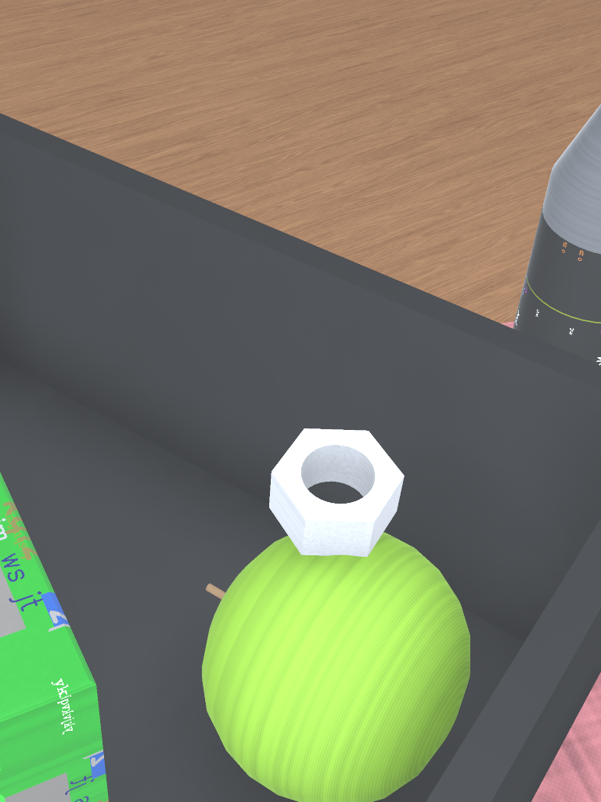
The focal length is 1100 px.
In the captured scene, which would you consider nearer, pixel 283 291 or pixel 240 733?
pixel 240 733

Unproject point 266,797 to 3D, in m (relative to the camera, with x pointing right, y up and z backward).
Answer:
(-0.010, -0.122, -0.337)

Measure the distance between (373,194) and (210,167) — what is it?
11.61 inches

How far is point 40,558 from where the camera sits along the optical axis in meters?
0.40

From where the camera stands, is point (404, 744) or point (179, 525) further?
point (179, 525)

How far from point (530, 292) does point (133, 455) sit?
0.566ft

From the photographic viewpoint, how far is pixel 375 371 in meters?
0.35

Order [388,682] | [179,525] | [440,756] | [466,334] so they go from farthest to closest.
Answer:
[179,525]
[440,756]
[466,334]
[388,682]

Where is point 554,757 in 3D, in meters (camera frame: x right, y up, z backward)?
(0.082, -0.115, -0.355)

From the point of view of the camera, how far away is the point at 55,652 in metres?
0.17

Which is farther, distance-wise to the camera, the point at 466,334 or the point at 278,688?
the point at 466,334

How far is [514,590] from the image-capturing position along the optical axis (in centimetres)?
37.5

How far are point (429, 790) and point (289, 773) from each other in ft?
0.22

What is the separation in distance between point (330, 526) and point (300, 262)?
0.09 m

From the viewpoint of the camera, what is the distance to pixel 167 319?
40.1 cm

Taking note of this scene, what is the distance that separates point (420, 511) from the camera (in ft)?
1.25

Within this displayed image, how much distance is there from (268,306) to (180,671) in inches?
4.96

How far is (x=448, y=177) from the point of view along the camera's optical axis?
1.97m

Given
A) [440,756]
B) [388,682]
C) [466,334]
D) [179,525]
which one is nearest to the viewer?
[388,682]

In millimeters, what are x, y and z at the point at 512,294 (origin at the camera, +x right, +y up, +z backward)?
(331, 167, -1715)

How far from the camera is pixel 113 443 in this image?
1.467 ft

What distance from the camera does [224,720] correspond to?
0.996ft
